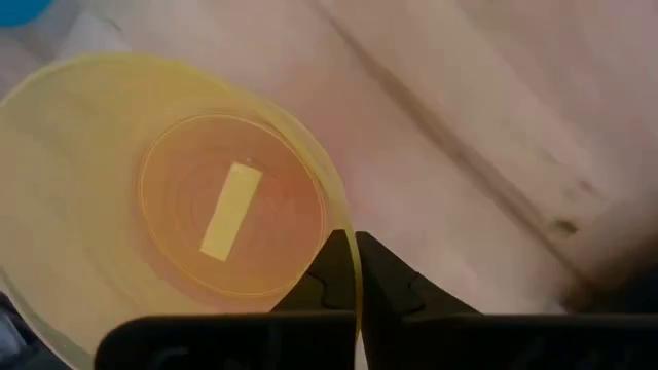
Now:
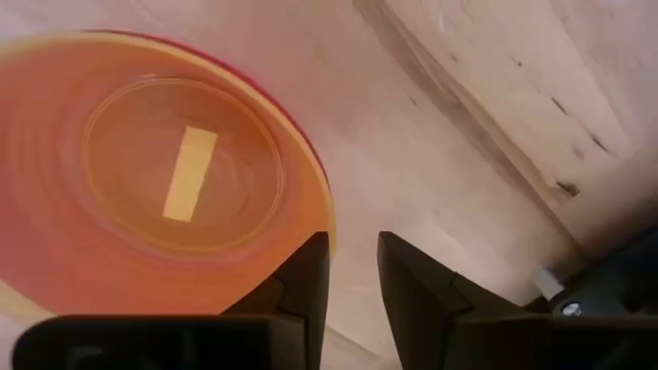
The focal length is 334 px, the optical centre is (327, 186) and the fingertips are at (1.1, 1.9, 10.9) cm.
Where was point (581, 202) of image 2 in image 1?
[581, 239]
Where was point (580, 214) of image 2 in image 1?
[582, 250]
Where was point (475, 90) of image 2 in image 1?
[474, 144]
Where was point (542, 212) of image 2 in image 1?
[547, 248]
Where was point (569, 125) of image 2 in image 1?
[558, 171]
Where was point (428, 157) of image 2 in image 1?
[440, 195]
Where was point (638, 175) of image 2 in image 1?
[634, 218]
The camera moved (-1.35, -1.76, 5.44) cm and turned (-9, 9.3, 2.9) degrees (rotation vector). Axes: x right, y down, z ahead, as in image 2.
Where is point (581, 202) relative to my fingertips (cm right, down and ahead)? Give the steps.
Same point in image 1: (581, 239)
Lens distortion: small
Corrected for the turn = (581, 239) rotated by (9, -9.3, -2.9) degrees = (503, 173)
Parallax in x = 503 - 581 = -78 px
Pixels from centre = 503 - 327 = 176 px
Depth = (focal length * move right - pixels from centre * move ahead) / parallax = (334 * (-1.35) - 176 * 5.44) / (-78) = (-450.9 - 957.44) / (-78) = -1408.34 / (-78) = 18.1 cm
Right of the camera = (x - centre x) * depth / focal length = (581 - 327) * 18.1 / 334 = 13.8 cm
Down from the camera = (y - centre y) * depth / focal length = (202 - 186) * 18.1 / 334 = 0.9 cm
Offset = (right, down, depth) - fingertips = (13.8, 0.9, 18.1) - (1.1, 1.9, 10.9) = (12.7, -1.0, 7.2) cm
Is that point where the fingertips would close? no
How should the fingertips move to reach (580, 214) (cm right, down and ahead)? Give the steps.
Same point in image 1: (582, 250)
Lens distortion: small
Corrected for the turn = (582, 250) rotated by (9, -9.3, -2.9) degrees = (504, 183)
Parallax in x = 504 - 580 = -76 px
Pixels from centre = 504 - 327 = 177 px
Depth = (focal length * move right - pixels from centre * move ahead) / parallax = (334 * (-1.35) - 177 * 5.44) / (-76) = (-450.9 - 962.88) / (-76) = -1413.78 / (-76) = 18.6 cm
Right of the camera ~ 14.3 cm
Down from the camera ~ 1.6 cm
Offset = (right, down, depth) - fingertips = (14.3, 1.6, 18.6) - (1.1, 1.9, 10.9) = (13.2, -0.3, 7.7) cm
Is that point where the fingertips would close? no
